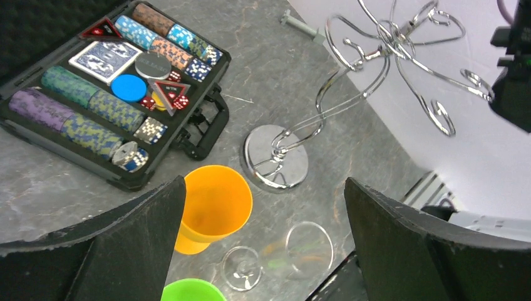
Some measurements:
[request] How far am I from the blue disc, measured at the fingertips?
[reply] 37.7 cm in a straight line.
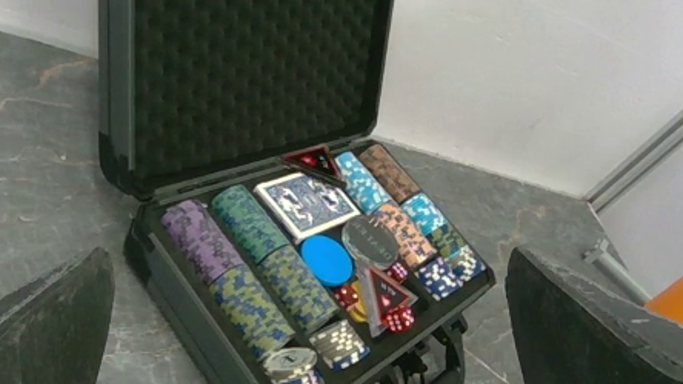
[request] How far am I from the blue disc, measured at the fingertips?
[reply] 43.1 cm in a straight line.
